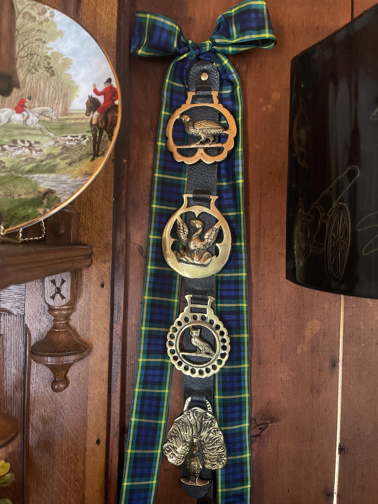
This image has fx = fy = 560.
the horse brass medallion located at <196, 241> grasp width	73 mm
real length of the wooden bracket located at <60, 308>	192 mm
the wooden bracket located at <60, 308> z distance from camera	583 mm
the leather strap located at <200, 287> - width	35 mm
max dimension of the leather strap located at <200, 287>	479 mm
